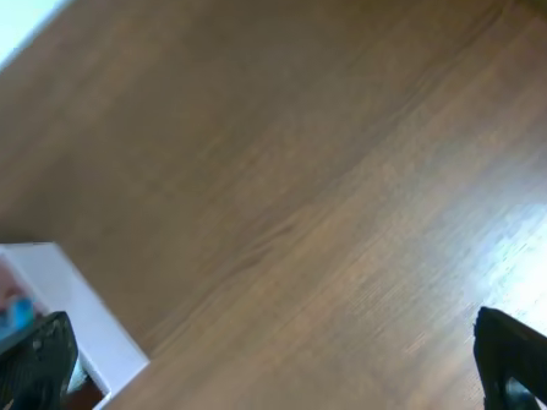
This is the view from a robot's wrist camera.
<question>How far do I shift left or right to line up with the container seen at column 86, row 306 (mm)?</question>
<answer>203 millimetres left.</answer>
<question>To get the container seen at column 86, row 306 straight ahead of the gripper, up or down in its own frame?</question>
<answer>Down.</answer>
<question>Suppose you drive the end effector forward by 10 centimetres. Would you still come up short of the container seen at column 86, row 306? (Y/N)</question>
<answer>Y.</answer>
